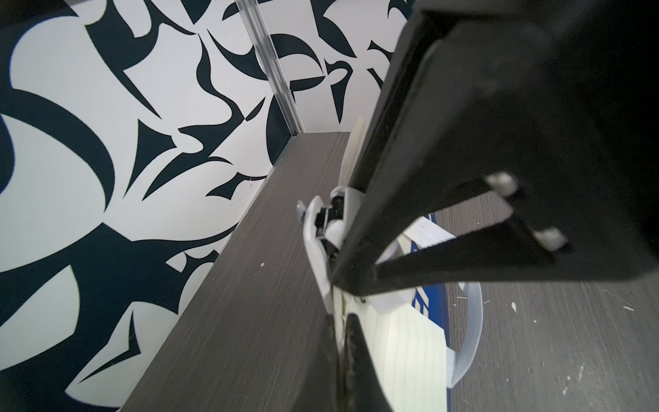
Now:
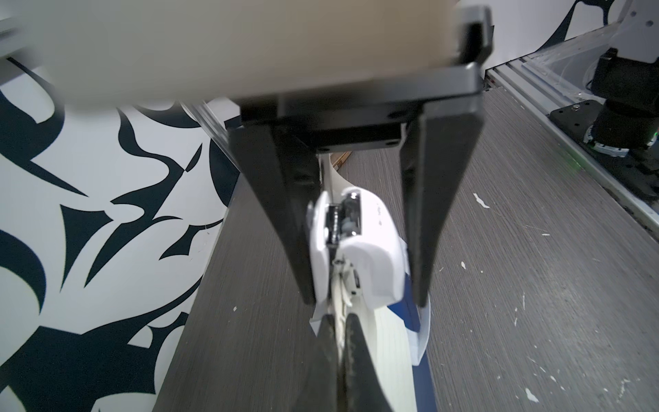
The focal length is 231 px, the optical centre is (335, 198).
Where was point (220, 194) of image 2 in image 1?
[269, 151]
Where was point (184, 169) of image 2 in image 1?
[245, 117]
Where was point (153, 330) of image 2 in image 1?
[188, 258]
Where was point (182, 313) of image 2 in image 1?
[214, 251]
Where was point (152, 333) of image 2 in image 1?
[186, 261]
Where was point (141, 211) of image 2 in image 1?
[201, 146]
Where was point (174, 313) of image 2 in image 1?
[207, 249]
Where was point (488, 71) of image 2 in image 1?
hidden
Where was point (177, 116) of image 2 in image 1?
[250, 64]
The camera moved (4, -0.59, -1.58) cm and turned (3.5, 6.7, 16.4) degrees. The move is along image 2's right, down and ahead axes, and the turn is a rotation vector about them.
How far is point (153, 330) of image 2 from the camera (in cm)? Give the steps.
Match in image 1: (188, 258)
Lens distortion: small, but non-square pixels can throw off triangulation
Estimated depth: about 39.9 cm
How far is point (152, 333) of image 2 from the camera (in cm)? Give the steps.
Match in image 1: (186, 261)
Lens distortion: small, but non-square pixels can throw off triangulation
Estimated depth: about 39.6 cm
